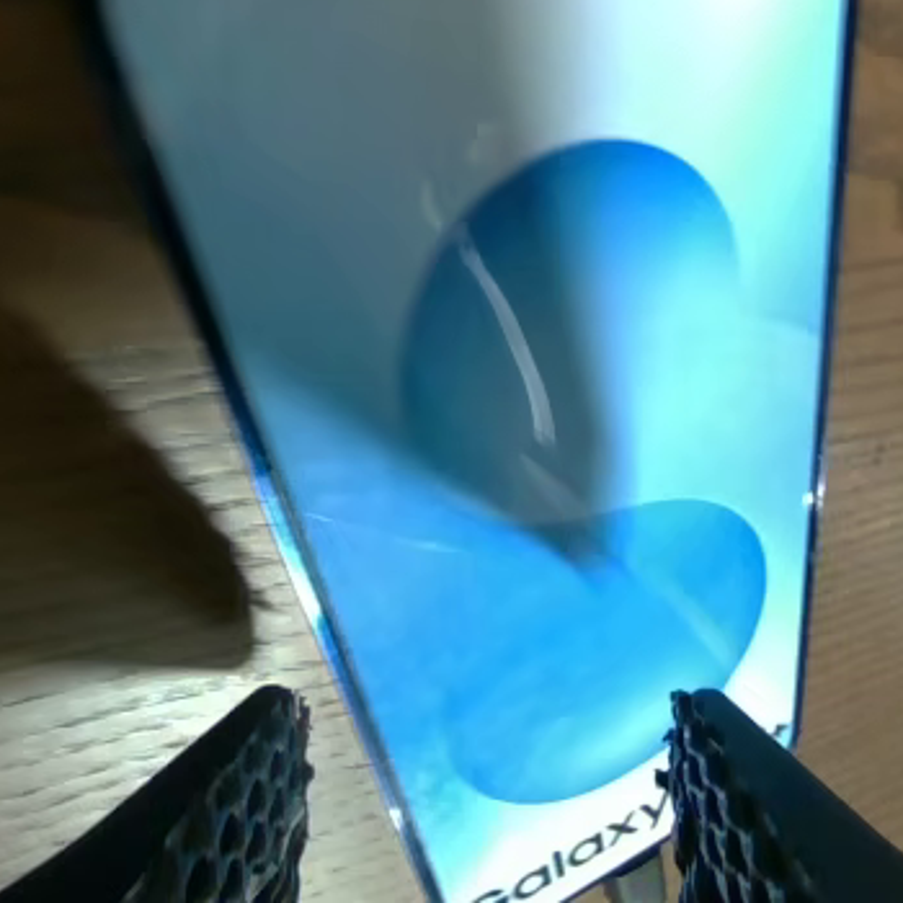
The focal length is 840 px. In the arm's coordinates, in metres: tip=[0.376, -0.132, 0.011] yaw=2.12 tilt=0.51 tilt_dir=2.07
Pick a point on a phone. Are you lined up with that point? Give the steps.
Phone: pixel (486, 171)
Going straight down, the gripper lands at: (420, 657)
Offset right in the picture ≈ 0.007 m
Offset up in the picture ≈ 0.060 m
Picture right, in the arm's axes = (cos(yaw), sin(yaw)) = (cos(2.12), sin(2.12)) = (-0.522, 0.853)
Picture up, in the arm's axes = (-sin(yaw), cos(yaw)) = (-0.853, -0.522)
Move = offset right × picture right + offset up × picture up = 0.007 × (-0.522, 0.853) + 0.060 × (-0.853, -0.522) = (-0.055, -0.025) m
New position = tip + move = (0.376, -0.132) + (-0.055, -0.025) = (0.321, -0.157) m
Length of the move = √((-0.055)² + (-0.025)²) = 0.060 m
Lined up (within 0.02 m)? 0.060 ≥ 0.02, so no
